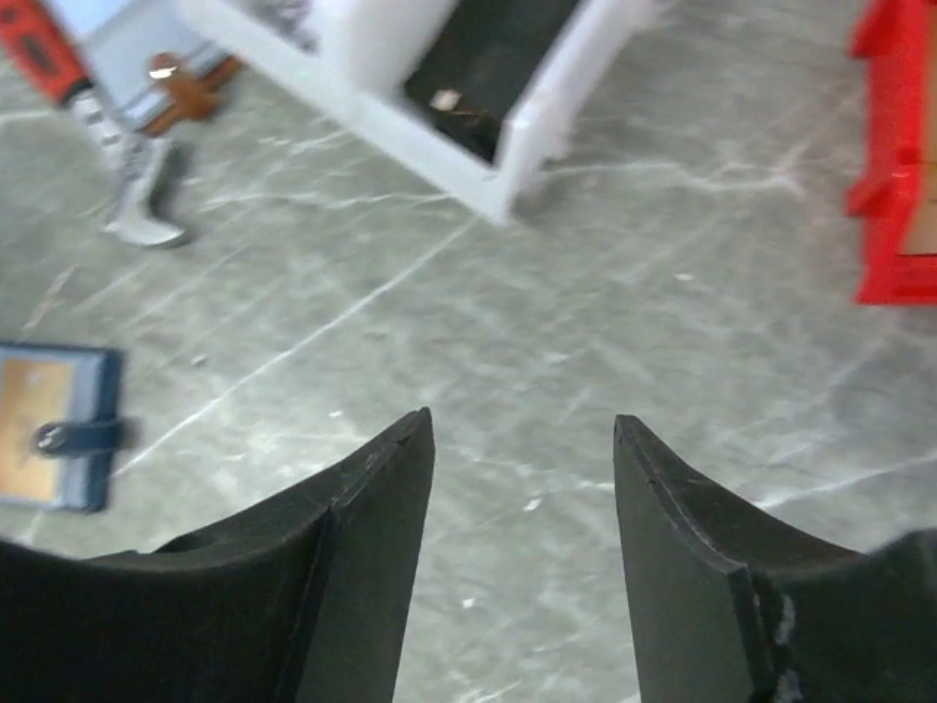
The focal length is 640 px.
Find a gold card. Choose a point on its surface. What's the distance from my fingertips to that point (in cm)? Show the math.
Where the fingertips would meet: pixel (519, 428), depth ≈ 14.9 cm
Gold card: pixel (34, 381), depth ≈ 39.8 cm
Ahead = object depth - fingertip depth = 39.8 - 14.9 = 24.9 cm
Right of the fingertips ≈ -31.7 cm
Down from the fingertips ≈ 0.2 cm
Straight-line distance = √(ahead² + right² + down²) = √(24.9² + (-31.7)² + 0.2²) = 40.3 cm
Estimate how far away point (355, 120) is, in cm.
35.4
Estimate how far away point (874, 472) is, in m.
0.34
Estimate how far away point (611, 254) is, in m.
0.36
